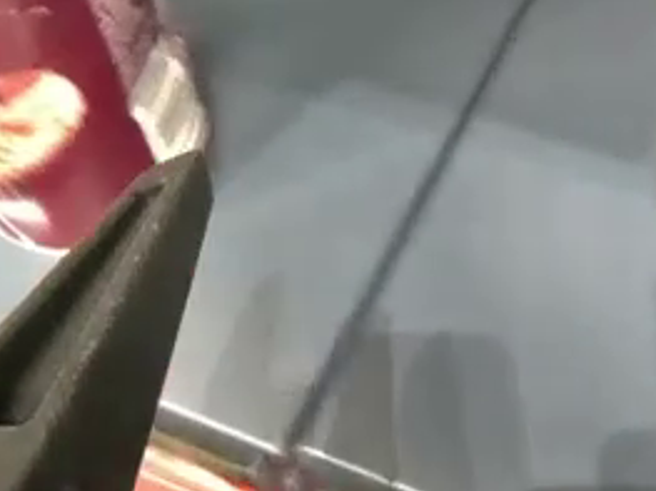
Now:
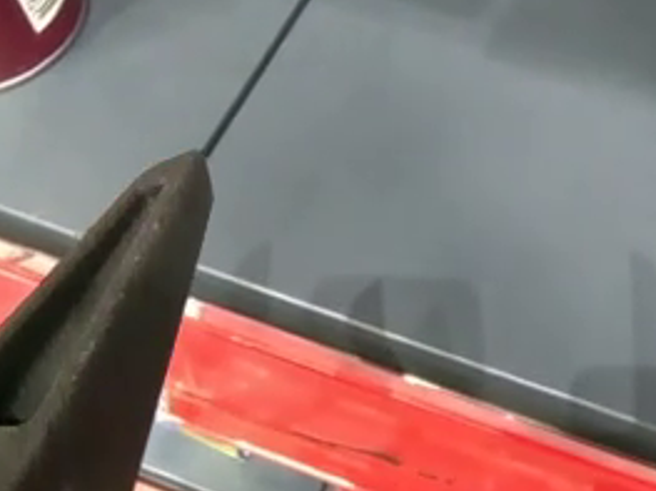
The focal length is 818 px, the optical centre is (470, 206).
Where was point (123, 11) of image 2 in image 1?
[254, 153]
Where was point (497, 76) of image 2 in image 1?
out of view
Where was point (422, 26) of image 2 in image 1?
[579, 169]
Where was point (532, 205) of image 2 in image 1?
out of view
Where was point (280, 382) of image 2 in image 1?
out of view
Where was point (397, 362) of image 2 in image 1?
out of view
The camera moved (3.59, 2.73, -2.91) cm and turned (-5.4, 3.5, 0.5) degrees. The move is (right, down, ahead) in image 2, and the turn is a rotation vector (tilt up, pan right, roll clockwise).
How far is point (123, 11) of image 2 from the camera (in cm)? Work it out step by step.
In image 1: (254, 153)
Lens distortion: small
With the camera's turn undone = (254, 153) rotated by (5.4, -3.5, -0.5) degrees = (196, 75)
Shift in x = 196 - 123 = 73 px
Pixels from centre = 196 - 470 = -274 px
Depth = (focal length * move right - pixels from centre * move ahead) / shift = (818 * 3.59 - (-274) * (-2.91)) / 73 = (2936.62 - 797.34) / 73 = 2139.28 / 73 = 29.3 cm
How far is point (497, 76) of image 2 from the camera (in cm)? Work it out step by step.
In image 1: out of view, so can't triangulate
Estimated depth ~ 28.0 cm
